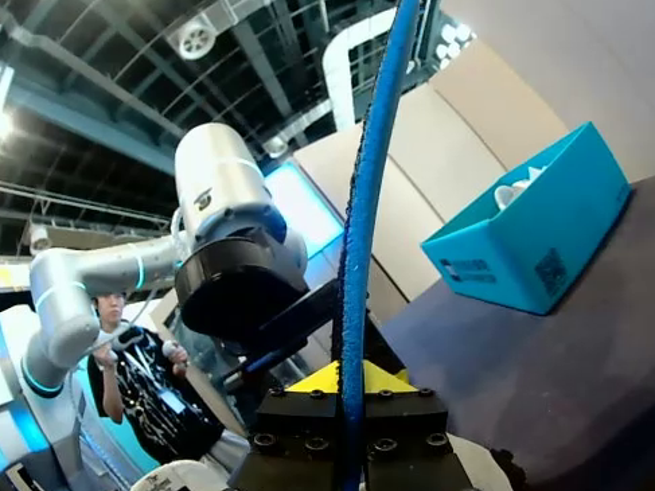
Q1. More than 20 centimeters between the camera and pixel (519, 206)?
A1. yes

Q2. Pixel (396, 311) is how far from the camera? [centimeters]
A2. 190.3 centimeters

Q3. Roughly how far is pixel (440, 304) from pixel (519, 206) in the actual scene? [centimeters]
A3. 39.2 centimeters

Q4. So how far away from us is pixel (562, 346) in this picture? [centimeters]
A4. 19.6 centimeters

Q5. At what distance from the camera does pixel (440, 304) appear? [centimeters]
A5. 61.3 centimeters

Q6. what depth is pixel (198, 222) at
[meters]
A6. 0.227 meters

